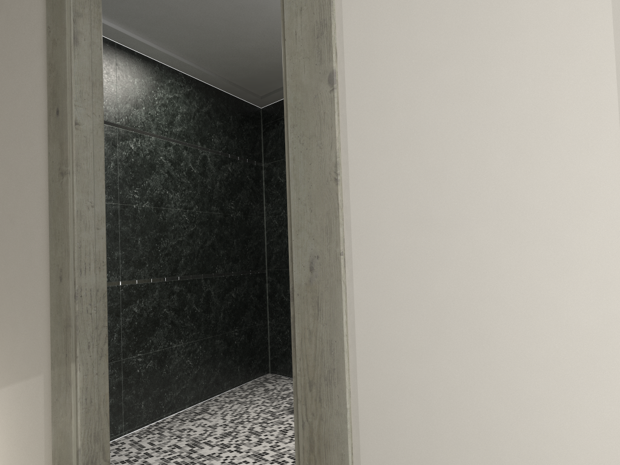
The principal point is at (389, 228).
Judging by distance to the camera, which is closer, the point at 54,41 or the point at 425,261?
the point at 425,261

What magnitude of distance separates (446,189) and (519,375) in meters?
0.53

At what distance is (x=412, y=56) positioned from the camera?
59.6 inches

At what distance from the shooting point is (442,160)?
1.48 metres

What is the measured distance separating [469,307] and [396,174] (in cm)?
43

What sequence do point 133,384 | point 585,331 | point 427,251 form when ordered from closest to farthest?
1. point 585,331
2. point 427,251
3. point 133,384

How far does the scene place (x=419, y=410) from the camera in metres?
1.47

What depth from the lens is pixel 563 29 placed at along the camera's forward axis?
1.38 m

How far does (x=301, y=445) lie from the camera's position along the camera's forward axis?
5.27ft

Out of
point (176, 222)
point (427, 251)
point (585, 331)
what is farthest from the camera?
point (176, 222)

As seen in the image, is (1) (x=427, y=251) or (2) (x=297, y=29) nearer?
(1) (x=427, y=251)

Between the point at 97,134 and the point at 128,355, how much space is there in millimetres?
2036

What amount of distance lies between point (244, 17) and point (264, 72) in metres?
1.08

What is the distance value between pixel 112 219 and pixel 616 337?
11.4 ft

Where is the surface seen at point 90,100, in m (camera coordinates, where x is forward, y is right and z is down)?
(2.28, -1.29, -0.55)

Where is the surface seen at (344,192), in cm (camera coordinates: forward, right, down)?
(157, -13, -11)

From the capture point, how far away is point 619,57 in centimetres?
134

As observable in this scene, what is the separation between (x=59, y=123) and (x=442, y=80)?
1.72 metres

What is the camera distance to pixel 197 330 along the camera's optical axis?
4476 mm

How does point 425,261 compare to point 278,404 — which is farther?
point 278,404

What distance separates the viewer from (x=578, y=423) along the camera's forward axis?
1.34m

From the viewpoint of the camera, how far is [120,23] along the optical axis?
11.8 ft

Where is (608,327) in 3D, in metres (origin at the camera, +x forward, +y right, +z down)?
(1.33, 0.55, 0.25)
